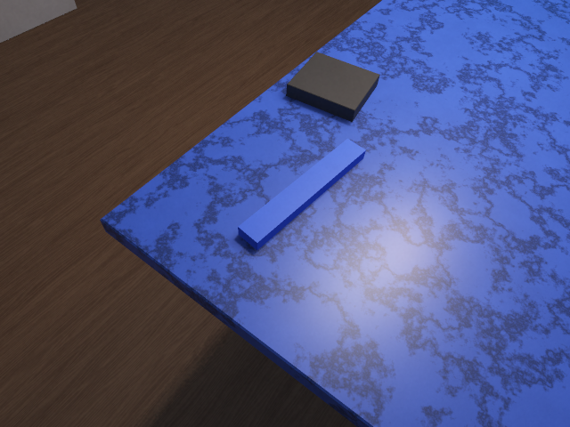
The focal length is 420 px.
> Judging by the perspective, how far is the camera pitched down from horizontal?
53 degrees
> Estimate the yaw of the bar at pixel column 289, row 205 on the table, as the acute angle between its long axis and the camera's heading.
38 degrees
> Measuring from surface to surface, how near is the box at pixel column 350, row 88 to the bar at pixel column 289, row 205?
5 cm
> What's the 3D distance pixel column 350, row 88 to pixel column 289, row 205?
24 cm
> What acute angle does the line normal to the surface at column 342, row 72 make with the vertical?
0 degrees
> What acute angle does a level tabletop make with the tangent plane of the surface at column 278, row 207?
0 degrees
